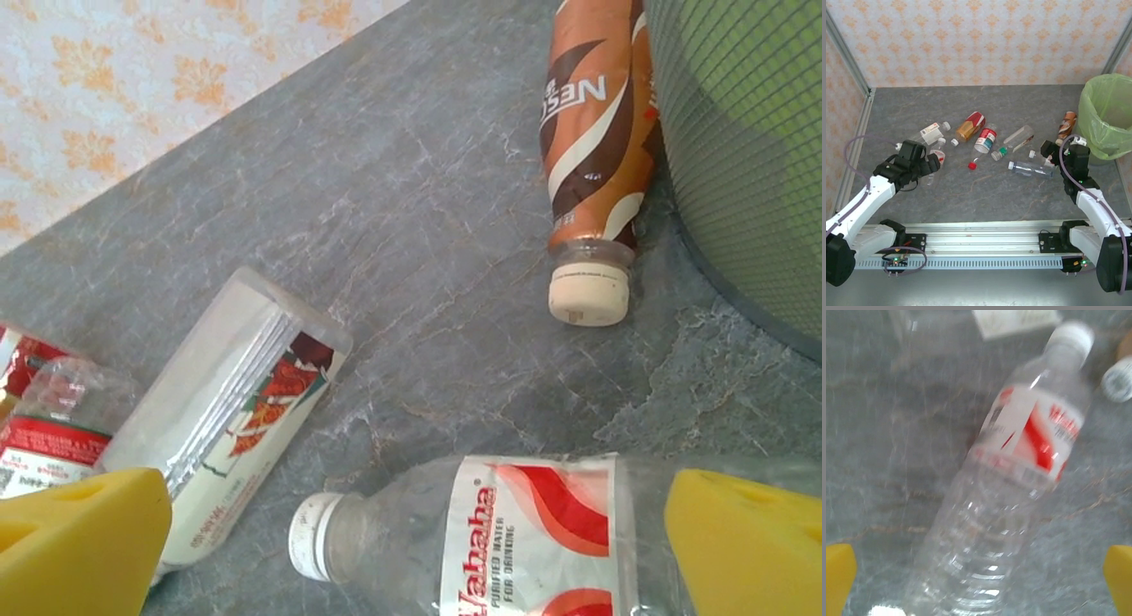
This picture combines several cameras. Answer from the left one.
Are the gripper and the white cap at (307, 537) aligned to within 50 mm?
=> No.
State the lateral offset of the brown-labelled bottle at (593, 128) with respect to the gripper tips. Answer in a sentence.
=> The side-to-side move that centers the gripper on the brown-labelled bottle at (593, 128) is 76 mm right.
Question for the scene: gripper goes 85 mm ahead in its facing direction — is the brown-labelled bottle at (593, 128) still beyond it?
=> Yes.
